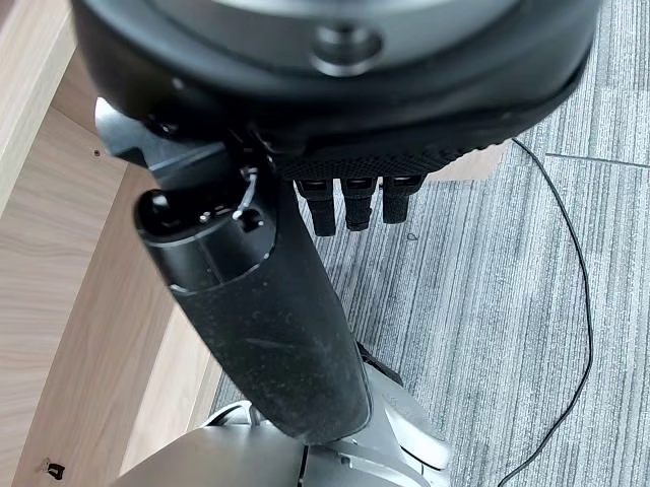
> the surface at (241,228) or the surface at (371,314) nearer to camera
The surface at (241,228).
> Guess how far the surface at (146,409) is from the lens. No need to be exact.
Around 55 centimeters.
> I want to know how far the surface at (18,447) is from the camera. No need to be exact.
Around 56 centimeters.
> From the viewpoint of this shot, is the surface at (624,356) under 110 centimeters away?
Yes.
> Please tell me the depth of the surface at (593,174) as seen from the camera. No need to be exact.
Around 56 centimeters.
